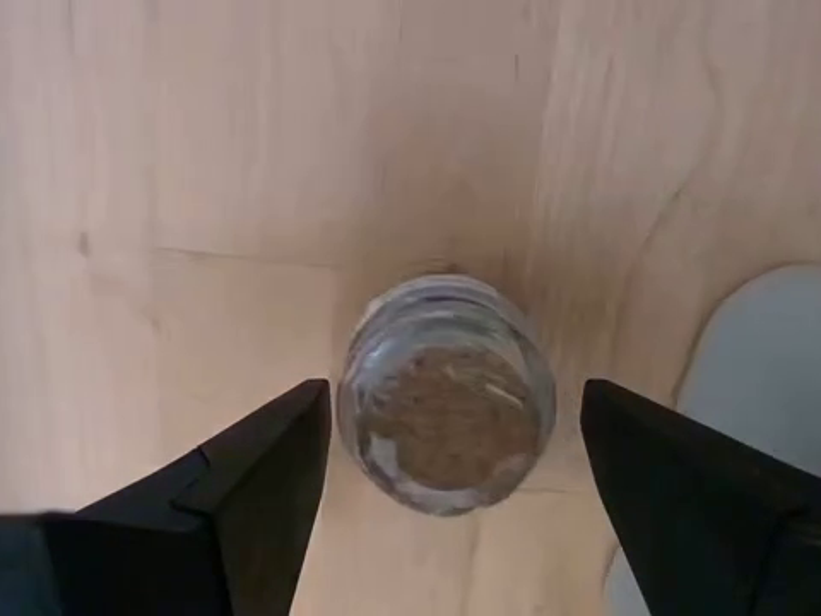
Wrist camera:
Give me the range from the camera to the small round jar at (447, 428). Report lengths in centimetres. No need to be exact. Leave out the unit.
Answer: 10
